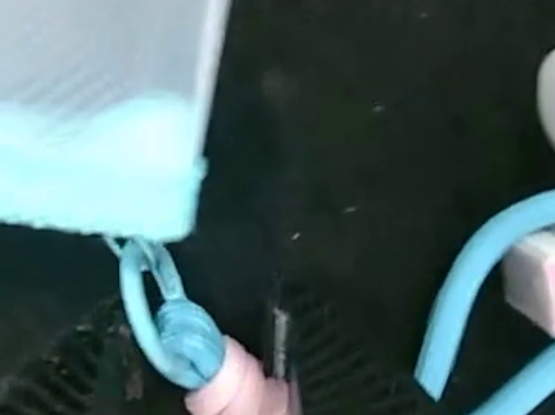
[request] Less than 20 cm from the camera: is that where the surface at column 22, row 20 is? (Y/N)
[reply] Y.
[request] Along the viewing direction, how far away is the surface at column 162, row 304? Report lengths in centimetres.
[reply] About 11.8 cm.
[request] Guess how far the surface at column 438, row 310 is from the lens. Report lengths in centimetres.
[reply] About 12.6 cm.
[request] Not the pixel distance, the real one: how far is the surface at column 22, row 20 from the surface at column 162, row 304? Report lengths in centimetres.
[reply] About 5.2 cm.
